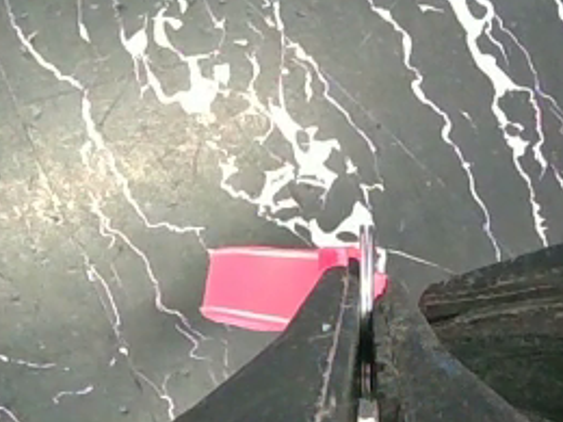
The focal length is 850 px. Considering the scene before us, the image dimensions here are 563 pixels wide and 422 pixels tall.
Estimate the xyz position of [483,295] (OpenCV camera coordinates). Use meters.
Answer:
(0.036, 0.015, 0.148)

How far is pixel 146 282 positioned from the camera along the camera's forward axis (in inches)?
12.61

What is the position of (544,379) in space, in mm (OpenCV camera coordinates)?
(45, 29, 142)

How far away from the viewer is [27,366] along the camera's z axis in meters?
0.30

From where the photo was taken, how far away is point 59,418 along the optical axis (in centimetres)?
30.7

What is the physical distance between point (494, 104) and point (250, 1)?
0.388 feet

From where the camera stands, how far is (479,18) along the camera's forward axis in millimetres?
376

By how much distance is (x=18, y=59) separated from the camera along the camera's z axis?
31.4 cm

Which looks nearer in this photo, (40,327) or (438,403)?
(438,403)

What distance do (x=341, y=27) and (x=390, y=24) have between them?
0.02 meters

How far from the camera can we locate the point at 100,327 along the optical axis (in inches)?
12.35

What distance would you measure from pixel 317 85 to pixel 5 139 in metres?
0.12

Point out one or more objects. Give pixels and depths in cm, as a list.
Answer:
- pink key [265,284]: 18.6 cm

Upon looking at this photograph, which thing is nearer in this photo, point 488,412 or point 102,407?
point 488,412

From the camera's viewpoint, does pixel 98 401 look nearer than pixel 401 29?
Yes

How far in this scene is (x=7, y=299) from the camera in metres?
0.30

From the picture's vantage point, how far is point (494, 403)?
3.38 inches
